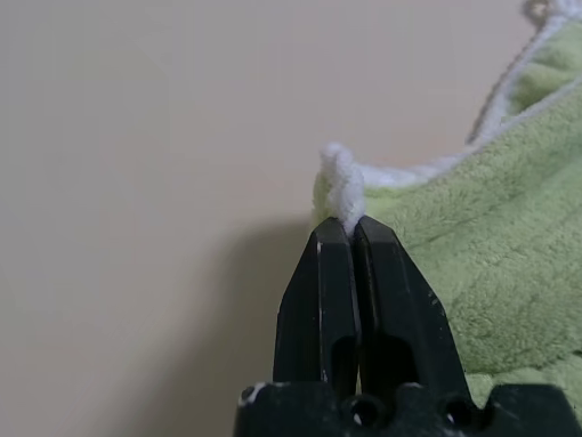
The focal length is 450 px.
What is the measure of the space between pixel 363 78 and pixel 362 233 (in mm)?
128

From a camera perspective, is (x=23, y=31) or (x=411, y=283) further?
(x=23, y=31)

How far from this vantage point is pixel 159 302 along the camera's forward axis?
0.530ft

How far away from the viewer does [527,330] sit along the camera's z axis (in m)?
0.137

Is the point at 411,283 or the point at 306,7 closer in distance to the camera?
the point at 411,283

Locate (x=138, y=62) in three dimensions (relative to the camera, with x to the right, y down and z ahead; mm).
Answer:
(-76, -78, 228)

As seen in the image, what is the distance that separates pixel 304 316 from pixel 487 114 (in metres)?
0.156

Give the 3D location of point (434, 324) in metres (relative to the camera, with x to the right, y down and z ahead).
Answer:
(0.026, 0.019, 0.082)

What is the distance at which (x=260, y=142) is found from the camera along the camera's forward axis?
7.78 inches

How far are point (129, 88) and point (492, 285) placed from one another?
0.182m

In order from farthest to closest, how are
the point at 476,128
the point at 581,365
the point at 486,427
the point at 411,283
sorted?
the point at 476,128 → the point at 581,365 → the point at 411,283 → the point at 486,427

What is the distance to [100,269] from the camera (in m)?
0.169

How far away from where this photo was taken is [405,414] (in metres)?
0.061

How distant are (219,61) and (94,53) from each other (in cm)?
6.5

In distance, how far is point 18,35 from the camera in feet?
0.798

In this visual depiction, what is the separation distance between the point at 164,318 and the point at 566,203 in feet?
0.485

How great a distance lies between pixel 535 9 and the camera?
0.236 m

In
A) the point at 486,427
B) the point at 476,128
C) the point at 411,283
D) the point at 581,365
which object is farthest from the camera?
the point at 476,128

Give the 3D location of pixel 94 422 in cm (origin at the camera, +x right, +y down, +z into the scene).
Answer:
(-6.0, 6.3, 14.2)

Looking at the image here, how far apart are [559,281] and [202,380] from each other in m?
0.120

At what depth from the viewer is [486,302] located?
138mm

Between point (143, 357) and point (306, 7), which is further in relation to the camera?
point (306, 7)

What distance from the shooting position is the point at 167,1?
0.254 meters
